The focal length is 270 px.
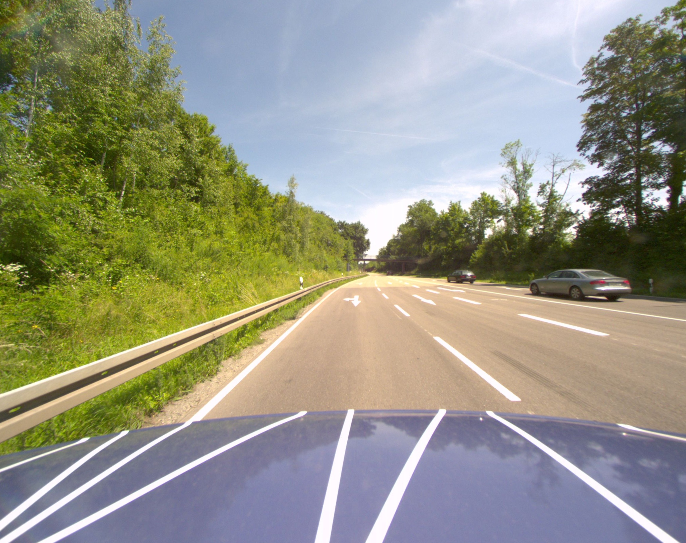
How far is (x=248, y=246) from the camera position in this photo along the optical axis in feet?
70.2

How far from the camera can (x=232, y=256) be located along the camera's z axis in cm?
1751

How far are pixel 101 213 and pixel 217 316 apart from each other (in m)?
5.57

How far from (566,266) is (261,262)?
28.1m

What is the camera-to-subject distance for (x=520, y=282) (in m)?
29.7

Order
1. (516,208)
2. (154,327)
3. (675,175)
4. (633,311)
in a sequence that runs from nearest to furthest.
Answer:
(154,327) → (633,311) → (675,175) → (516,208)

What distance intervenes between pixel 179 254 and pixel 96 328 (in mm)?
7179

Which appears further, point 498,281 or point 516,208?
point 516,208

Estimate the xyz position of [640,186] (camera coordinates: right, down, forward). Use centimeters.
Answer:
(2322, -658, 2037)

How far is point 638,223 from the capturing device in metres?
19.4

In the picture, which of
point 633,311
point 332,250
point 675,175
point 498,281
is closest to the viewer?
point 633,311

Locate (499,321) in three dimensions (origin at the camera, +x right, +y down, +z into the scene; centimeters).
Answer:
(496, 159, 835)

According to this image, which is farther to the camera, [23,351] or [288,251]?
[288,251]

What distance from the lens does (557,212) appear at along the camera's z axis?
2596cm

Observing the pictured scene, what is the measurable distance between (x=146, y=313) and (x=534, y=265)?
3468 cm

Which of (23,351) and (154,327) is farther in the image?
(154,327)

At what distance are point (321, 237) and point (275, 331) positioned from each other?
51555 millimetres

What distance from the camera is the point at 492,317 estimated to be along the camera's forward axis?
9047 millimetres

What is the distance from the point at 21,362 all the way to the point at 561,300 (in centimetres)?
1813

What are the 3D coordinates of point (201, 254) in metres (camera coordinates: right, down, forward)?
(-7.30, -0.89, 14.30)

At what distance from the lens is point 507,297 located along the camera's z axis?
1492 centimetres

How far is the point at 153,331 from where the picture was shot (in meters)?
6.94

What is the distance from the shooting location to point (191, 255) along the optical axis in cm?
1329
